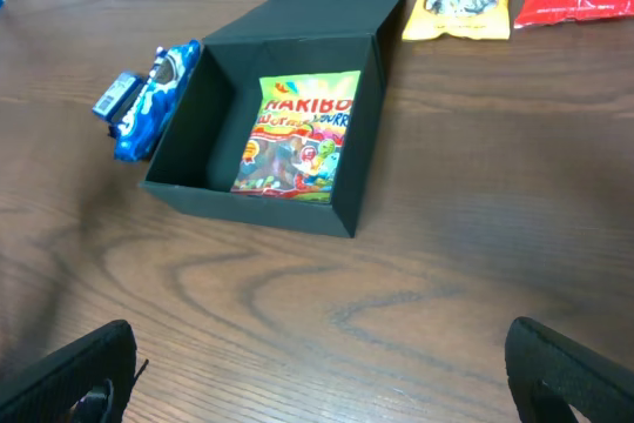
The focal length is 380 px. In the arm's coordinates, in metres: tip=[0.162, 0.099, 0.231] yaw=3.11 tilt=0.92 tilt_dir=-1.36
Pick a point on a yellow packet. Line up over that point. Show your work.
Yellow packet: pixel (473, 19)
Spot straight below the gripper: (407, 381)
Error right in the image: about 0.109 m
Error up in the image: about 0.356 m
Image right, in the arm's axes = (cos(yaw), sin(yaw)) = (cos(3.11), sin(3.11)) = (-1.000, 0.032)
Image up, in the arm's axes = (-sin(yaw), cos(yaw)) = (-0.032, -1.000)
Move = error right * image right + error up * image up = 0.109 * (-1.000, 0.032) + 0.356 * (-0.032, -1.000) = (-0.120, -0.353) m
Target = tip + move = (0.162, 0.099) + (-0.120, -0.353) = (0.042, -0.254) m
Length of the move = sqrt((-0.120)^2 + (-0.353)^2) = 0.373 m
Already lined up (within 0.02 m)? 0.373 >= 0.02, so no
